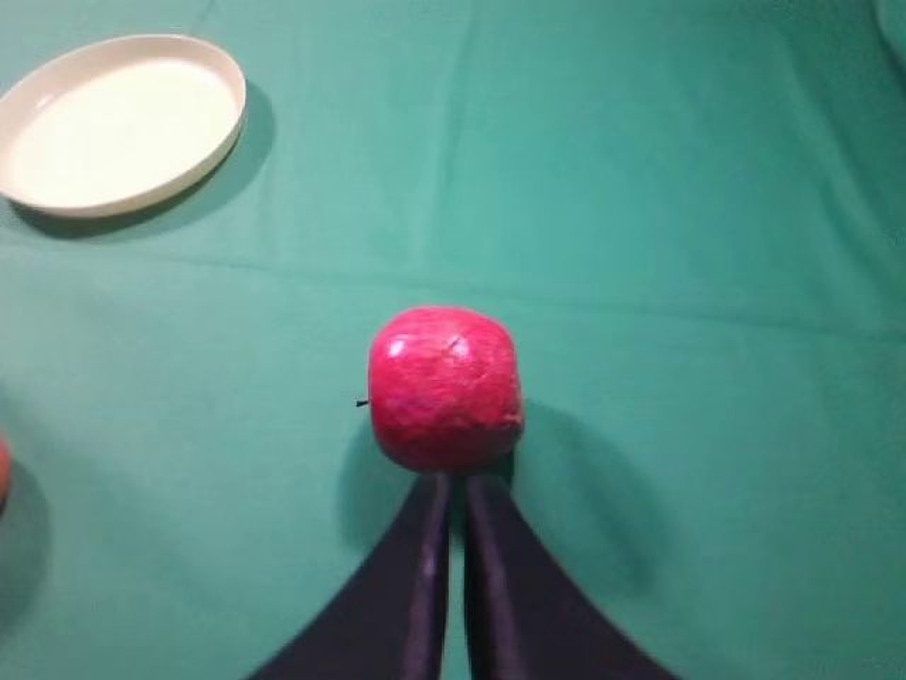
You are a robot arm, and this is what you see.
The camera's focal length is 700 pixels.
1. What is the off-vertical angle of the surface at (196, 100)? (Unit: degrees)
87
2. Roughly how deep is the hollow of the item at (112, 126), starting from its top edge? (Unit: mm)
16
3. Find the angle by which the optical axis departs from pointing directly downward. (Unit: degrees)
33
